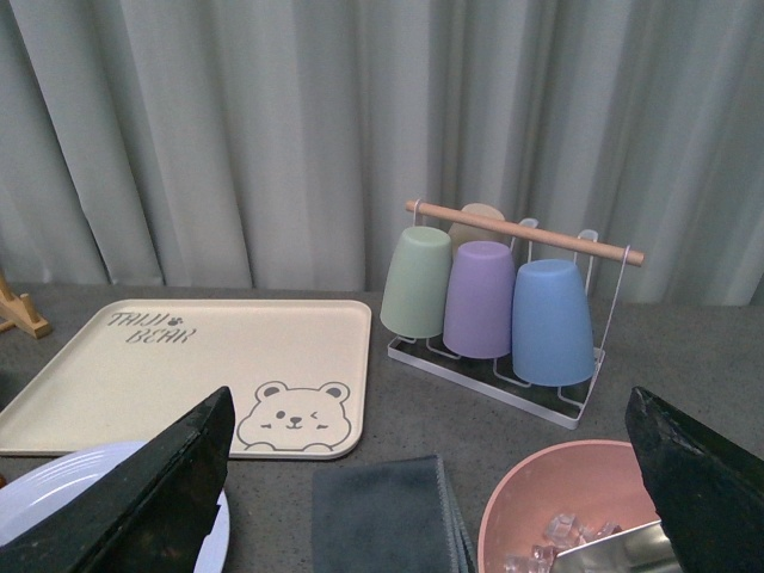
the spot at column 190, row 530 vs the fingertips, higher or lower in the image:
lower
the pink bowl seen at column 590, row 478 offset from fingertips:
142 millimeters right, 218 millimeters down, 153 millimeters forward
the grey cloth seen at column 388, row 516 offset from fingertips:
4 millimeters left, 277 millimeters down, 164 millimeters forward
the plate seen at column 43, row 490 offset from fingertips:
297 millimeters left, 276 millimeters down, 185 millimeters forward
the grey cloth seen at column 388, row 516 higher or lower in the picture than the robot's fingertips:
lower
